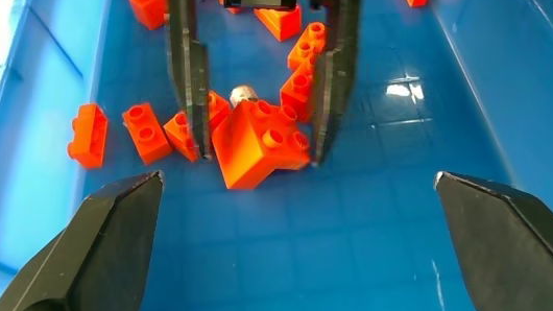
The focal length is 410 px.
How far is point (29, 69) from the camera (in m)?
0.184
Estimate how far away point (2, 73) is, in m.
0.167
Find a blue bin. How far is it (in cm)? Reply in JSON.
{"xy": [318, 276], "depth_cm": 17.7}
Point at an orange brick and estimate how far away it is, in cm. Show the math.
Position in the image: (142, 122)
Opposite edges: (132, 139), (160, 126)
Apparent size = sqrt((160 - 132)^2 + (139 - 126)^2) = 31 px
Actual size: about 1.5 cm
Depth = focal length * actual size / apparent size = 410 * 1.5 / 31 = 19.8 cm
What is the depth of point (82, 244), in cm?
6.8
